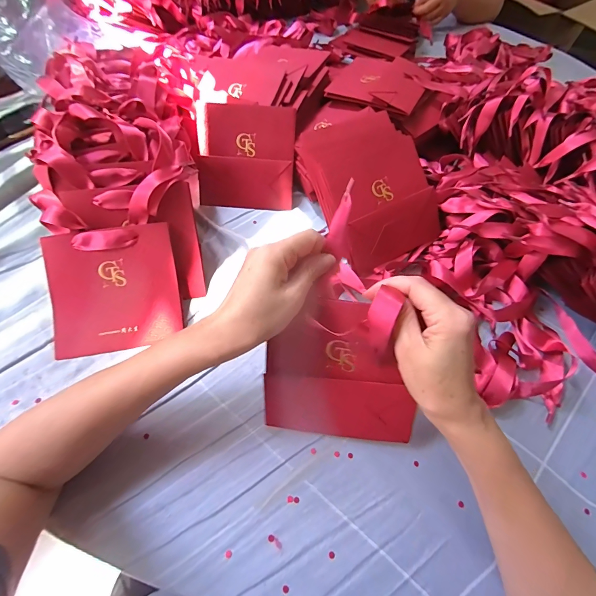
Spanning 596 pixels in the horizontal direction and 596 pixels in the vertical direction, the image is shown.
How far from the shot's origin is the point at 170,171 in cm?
35.8

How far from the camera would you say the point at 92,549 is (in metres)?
0.27

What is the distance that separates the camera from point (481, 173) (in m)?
0.43

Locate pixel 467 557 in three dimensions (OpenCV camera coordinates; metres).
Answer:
(0.148, 0.227, 0.272)

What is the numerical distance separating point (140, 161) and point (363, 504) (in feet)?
1.44

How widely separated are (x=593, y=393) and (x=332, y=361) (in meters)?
0.31

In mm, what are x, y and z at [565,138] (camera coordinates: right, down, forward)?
(365, -218, 426)

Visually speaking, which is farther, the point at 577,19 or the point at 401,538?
the point at 577,19

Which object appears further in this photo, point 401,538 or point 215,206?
point 215,206

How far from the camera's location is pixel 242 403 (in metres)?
0.33

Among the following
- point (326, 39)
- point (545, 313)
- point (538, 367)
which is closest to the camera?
point (538, 367)

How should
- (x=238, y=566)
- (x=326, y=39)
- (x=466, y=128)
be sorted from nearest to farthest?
(x=238, y=566) < (x=466, y=128) < (x=326, y=39)

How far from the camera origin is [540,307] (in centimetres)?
40.3

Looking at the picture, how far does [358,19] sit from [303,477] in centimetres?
103.7

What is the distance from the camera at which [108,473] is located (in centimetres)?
29.2

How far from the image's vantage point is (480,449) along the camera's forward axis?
21.8cm

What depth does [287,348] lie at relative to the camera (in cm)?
28.6

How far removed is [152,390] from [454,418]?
222 mm

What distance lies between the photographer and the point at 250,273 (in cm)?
23.5

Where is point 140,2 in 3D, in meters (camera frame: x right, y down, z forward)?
(-0.337, -0.631, 0.666)

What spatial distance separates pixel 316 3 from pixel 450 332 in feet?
3.42

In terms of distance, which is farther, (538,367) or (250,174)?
(250,174)

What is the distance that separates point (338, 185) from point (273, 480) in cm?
33.7
